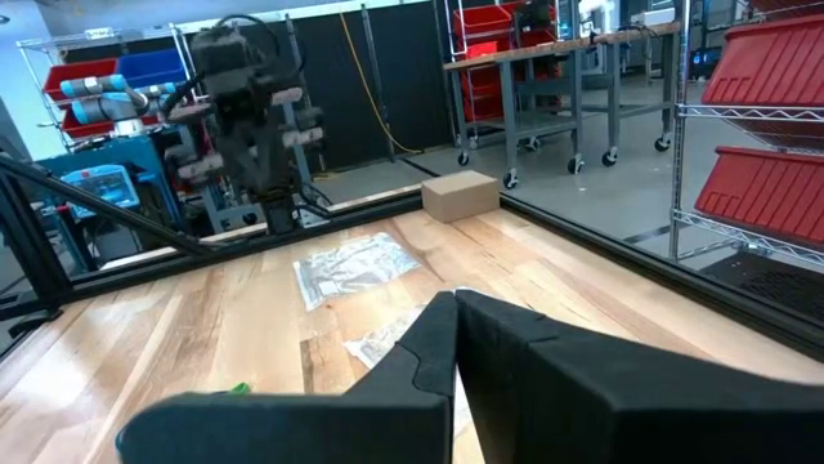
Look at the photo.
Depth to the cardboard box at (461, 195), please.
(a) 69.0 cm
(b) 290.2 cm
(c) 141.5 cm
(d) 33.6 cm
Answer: (a)
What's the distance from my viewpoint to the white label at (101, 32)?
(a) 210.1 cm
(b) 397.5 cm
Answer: (b)
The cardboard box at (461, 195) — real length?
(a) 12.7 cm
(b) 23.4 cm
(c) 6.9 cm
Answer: (a)
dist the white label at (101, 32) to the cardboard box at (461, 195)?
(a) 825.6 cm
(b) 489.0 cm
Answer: (b)
